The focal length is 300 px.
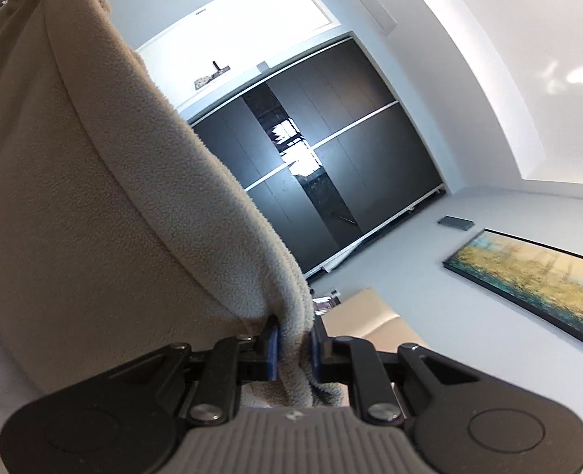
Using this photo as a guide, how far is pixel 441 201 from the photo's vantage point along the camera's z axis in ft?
8.616

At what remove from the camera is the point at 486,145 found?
6.430 feet

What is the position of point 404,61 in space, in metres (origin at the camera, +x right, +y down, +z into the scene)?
(0.980, -1.552, 2.231)

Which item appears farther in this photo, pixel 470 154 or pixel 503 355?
pixel 470 154

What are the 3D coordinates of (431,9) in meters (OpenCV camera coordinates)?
(0.945, -1.582, 1.488)

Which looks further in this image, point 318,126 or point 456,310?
point 318,126

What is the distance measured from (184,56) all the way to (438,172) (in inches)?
102.14

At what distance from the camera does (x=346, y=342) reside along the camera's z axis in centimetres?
9.8

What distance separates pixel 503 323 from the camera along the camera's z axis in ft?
3.371

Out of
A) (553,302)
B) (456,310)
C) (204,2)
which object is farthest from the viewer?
(204,2)

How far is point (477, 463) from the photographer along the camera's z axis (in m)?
0.035

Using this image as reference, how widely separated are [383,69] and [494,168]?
1.293m

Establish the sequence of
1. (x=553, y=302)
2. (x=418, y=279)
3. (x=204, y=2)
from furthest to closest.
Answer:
1. (x=204, y=2)
2. (x=418, y=279)
3. (x=553, y=302)

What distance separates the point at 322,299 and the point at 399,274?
0.566 metres

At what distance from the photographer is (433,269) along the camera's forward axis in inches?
69.80

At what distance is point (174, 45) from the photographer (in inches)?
88.95

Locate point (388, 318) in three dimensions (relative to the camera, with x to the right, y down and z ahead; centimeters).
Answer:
(48.7, 40.5, 144.1)

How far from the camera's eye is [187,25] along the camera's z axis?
2.234m

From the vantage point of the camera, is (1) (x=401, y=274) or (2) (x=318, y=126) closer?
(1) (x=401, y=274)

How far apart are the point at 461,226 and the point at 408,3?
5.716 feet

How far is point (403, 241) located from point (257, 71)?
6.252 ft

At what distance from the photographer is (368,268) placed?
2.344 m

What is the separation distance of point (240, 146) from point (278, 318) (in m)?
2.564
